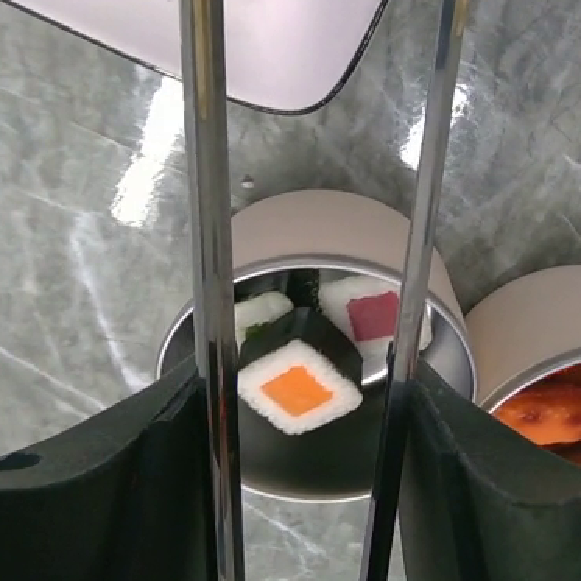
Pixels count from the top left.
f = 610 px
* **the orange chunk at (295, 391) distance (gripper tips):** 8.9 cm
